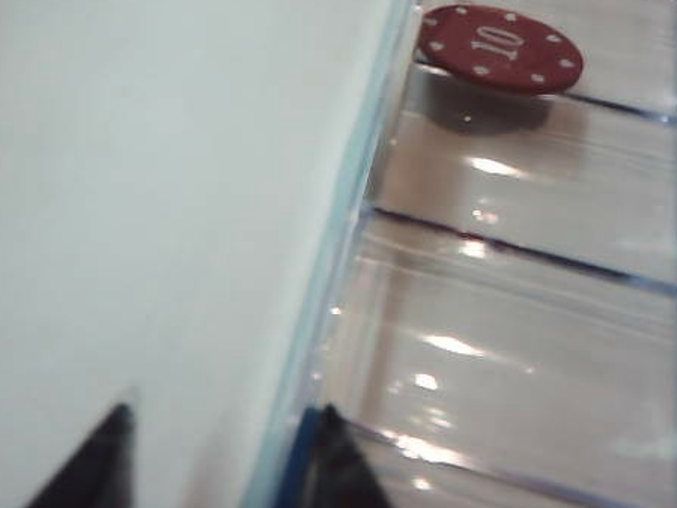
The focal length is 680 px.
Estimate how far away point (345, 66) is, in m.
0.173
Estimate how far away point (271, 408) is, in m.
0.128
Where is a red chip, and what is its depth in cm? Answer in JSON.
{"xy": [497, 48], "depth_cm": 15.6}
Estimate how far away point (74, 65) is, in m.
0.171
